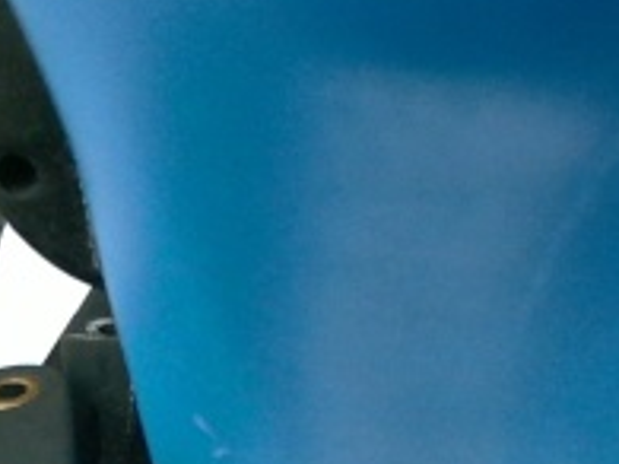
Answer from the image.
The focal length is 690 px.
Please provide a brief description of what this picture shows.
The picture shows a close view of a smooth, slightly shiny blue surface that fills most of the frame, with dark parts containing round holes and a small white area at the left edge.

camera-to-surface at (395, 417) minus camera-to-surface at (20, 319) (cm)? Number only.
-26.9

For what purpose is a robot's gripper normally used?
Grasping and holding objects.

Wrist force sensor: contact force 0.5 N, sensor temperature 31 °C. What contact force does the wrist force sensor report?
0.5 N.

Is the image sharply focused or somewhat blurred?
Somewhat blurred.

